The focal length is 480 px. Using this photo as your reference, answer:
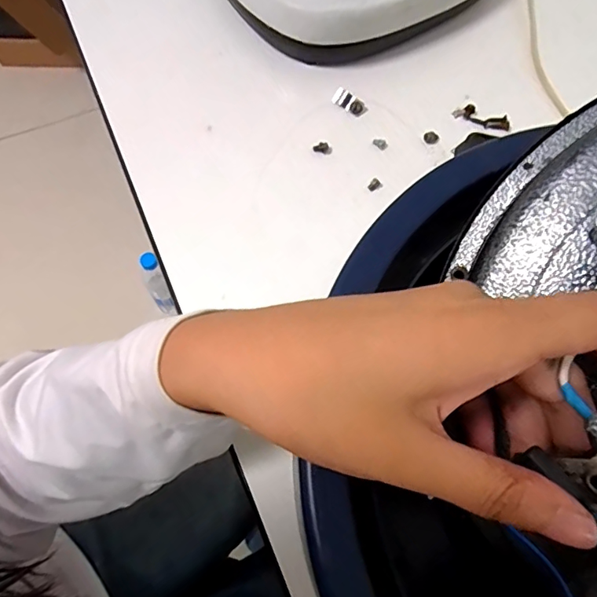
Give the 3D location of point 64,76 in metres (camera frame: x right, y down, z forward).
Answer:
(-0.565, -0.536, 1.169)

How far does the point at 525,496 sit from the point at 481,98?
0.989 ft

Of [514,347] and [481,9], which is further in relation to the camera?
[481,9]

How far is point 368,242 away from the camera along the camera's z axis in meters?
0.212

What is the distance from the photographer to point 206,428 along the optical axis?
192mm

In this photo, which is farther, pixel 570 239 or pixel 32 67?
pixel 32 67

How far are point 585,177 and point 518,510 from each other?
13.1 centimetres

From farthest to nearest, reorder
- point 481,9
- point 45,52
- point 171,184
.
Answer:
point 45,52 > point 171,184 > point 481,9

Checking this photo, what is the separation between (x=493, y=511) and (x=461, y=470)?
15 mm

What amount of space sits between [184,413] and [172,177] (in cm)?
49.2

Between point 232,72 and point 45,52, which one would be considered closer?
point 232,72

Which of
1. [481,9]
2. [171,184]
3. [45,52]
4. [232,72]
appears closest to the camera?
[481,9]

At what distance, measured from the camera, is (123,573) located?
40.7 cm

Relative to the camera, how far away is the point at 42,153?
1.268 m

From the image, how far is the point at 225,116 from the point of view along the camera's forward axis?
0.562 meters

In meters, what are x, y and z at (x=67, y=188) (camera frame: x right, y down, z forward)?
(-0.688, -0.327, 1.443)

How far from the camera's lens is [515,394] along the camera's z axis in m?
0.174

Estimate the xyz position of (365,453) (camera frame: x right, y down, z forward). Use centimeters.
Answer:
(1.9, 4.4, 13.8)

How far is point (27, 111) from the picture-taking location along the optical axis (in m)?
1.165

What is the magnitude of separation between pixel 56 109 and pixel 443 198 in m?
1.216

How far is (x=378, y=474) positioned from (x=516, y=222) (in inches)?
4.87

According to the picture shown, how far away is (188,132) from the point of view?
56.9 centimetres

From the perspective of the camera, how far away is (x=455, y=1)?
34.9cm
